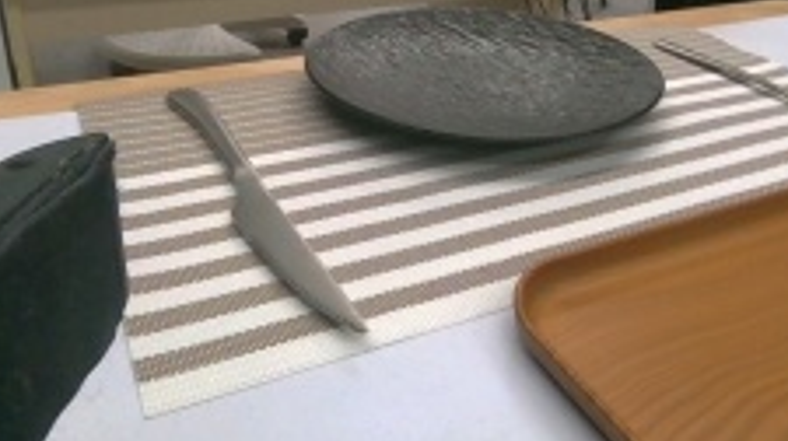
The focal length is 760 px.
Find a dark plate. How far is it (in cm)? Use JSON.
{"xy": [471, 75], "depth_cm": 46.7}
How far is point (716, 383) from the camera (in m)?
0.24
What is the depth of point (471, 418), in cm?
22.8
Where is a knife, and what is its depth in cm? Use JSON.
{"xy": [264, 225], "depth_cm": 31.1}
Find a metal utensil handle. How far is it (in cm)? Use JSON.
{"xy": [187, 103], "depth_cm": 41.8}
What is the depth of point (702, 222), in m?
0.32
